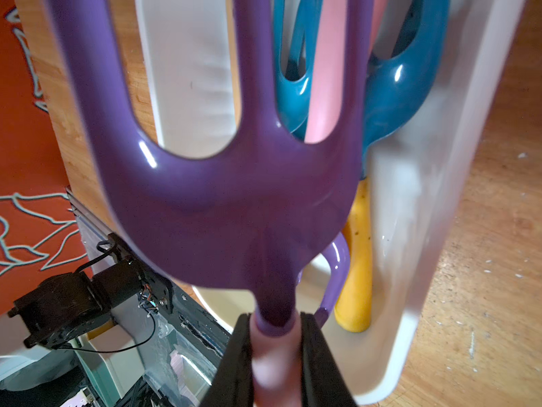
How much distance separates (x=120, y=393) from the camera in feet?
2.162

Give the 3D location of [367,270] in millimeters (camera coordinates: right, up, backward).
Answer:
(61, -39, -141)

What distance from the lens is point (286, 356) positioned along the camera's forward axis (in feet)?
0.238

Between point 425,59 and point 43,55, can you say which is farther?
point 43,55

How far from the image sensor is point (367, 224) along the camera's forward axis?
0.134 meters

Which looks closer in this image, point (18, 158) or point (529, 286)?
point (529, 286)

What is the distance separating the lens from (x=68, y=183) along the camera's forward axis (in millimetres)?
586

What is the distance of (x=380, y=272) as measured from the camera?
0.534 feet

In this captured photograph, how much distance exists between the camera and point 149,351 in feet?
2.015

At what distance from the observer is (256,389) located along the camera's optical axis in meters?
0.074

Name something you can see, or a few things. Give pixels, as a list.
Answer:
- tines (255, 63)

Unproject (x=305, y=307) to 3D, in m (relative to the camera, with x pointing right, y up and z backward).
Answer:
(0.033, -0.092, -0.219)

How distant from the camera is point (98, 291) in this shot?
38.3 cm

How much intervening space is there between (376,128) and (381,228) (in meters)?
0.069

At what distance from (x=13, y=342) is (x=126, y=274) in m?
0.139

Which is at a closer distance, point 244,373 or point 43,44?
point 244,373

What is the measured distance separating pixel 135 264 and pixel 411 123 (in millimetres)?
467

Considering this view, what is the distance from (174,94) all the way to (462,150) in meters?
0.158
